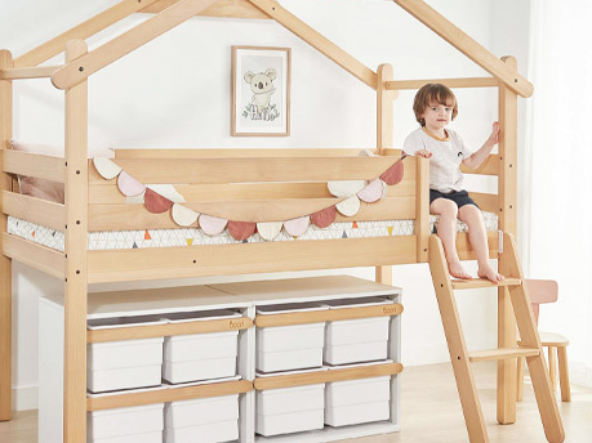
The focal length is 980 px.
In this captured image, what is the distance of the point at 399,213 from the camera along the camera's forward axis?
3.66 meters

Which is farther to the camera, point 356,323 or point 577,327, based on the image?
point 577,327

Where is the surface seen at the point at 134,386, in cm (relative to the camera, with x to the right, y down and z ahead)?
(-54, 55, 329)

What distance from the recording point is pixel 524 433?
3.81 m

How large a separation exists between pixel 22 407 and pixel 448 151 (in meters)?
2.03

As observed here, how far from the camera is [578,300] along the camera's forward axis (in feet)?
15.0

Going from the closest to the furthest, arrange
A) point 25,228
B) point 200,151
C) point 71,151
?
point 71,151 → point 25,228 → point 200,151

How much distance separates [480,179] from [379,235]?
1607 millimetres

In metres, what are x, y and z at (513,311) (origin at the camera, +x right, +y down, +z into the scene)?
(0.84, 0.35, 3.86)

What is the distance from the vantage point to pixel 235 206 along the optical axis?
334cm

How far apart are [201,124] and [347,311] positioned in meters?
1.18

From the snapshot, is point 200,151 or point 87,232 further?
point 200,151

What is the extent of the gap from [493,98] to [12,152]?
256 cm

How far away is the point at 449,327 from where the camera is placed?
11.7ft

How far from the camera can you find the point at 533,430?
384 cm

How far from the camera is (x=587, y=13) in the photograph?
4436 mm

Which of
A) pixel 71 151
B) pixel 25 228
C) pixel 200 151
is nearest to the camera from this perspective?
pixel 71 151

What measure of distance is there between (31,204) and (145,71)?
1.00 meters

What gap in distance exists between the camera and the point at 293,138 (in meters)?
4.58

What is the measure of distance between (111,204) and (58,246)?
0.25 m

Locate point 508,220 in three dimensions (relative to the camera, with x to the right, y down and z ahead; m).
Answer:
(0.84, 0.00, 3.93)

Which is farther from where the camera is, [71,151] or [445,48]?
[445,48]

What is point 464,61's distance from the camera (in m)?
5.01
